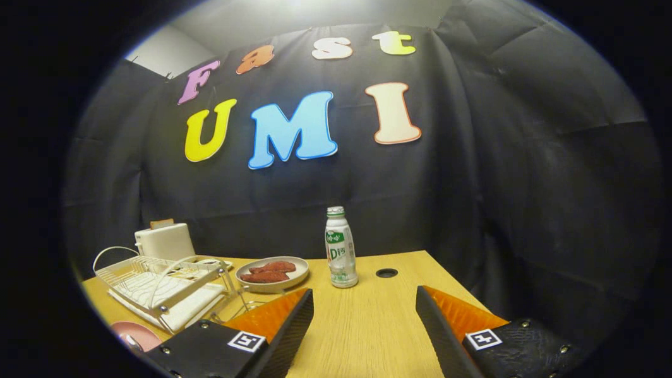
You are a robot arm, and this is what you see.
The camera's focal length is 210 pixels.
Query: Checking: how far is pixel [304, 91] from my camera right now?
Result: The range from the camera to pixel [304, 91] is 0.72 meters.
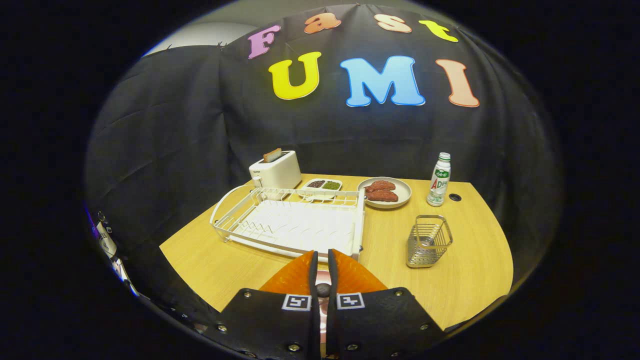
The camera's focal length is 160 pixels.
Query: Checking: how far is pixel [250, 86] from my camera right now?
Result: The range from the camera to pixel [250, 86] is 0.71 meters.
